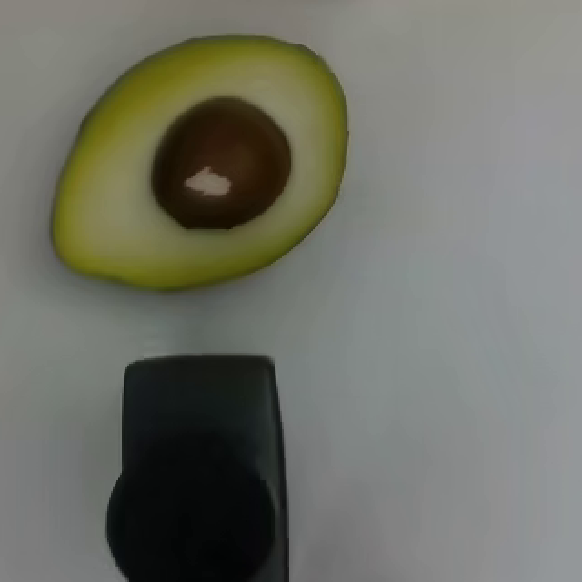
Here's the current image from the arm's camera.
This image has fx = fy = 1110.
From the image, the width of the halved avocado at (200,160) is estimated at 75 mm.
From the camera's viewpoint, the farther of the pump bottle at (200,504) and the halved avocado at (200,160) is the halved avocado.
